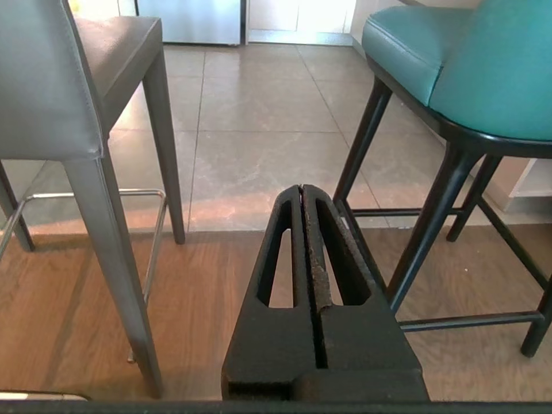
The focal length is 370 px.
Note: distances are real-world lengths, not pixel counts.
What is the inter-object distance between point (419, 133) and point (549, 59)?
52.22 inches

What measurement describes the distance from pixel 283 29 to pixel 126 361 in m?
2.255

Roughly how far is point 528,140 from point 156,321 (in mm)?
777

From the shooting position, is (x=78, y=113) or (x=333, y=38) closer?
(x=78, y=113)

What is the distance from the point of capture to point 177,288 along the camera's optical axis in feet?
2.989

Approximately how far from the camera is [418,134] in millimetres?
1625

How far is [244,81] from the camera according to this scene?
1956 millimetres

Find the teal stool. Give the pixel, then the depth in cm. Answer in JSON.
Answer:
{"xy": [505, 69], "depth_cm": 39.6}

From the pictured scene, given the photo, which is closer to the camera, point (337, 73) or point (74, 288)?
point (74, 288)

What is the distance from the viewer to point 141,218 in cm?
109.2

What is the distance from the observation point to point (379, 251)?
42.03 inches

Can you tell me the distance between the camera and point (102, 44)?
50.9 centimetres

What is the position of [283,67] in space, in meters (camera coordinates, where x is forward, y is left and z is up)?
(2.149, -0.050, 0.804)

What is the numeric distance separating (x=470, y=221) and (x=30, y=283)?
1.260 m

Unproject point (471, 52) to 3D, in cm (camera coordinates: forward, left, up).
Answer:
(41.3, -21.9, 17.3)

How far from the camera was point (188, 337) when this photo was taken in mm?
817

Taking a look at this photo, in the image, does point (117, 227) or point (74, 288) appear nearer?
point (117, 227)

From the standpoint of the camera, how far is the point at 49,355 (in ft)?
2.490
